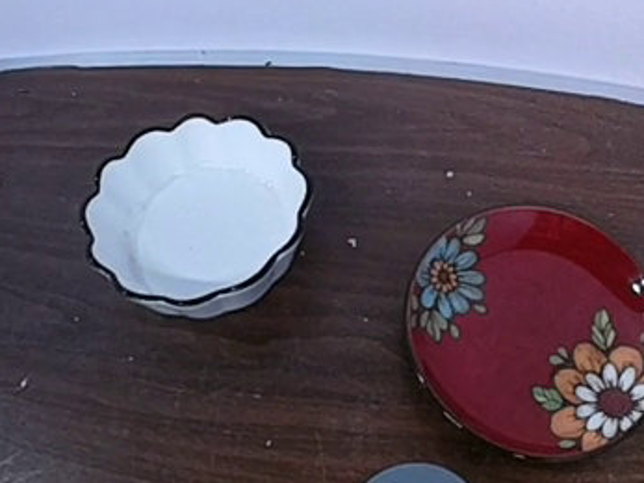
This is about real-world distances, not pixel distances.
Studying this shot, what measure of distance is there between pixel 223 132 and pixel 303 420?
0.190m

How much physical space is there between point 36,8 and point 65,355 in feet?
1.093

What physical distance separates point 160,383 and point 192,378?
0.019 m

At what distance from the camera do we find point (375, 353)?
0.357 metres

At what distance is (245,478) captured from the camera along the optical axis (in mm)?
319

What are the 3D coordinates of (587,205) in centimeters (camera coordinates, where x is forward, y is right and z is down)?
(40.8, 18.2, -2.7)

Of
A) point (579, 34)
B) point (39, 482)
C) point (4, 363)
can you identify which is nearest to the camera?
point (39, 482)

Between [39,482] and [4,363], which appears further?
[4,363]

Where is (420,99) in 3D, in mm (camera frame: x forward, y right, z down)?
(467, 75, -107)

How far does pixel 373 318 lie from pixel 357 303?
1.4 centimetres

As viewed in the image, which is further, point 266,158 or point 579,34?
point 579,34

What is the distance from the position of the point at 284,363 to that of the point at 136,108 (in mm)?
250

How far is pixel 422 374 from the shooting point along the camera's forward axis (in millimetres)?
326

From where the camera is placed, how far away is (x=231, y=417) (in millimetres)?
338

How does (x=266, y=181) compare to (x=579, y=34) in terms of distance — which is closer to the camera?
(x=266, y=181)

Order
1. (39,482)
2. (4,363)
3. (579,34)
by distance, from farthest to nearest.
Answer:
(579,34)
(4,363)
(39,482)

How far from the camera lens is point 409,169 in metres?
0.430

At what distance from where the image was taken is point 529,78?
1.577 ft

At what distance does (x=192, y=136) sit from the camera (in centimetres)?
40.7

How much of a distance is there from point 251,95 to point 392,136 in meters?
0.115

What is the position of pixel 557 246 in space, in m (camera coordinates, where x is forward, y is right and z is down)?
(0.377, 0.147, 0.001)

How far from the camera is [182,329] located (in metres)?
0.370

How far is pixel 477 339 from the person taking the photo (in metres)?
0.350
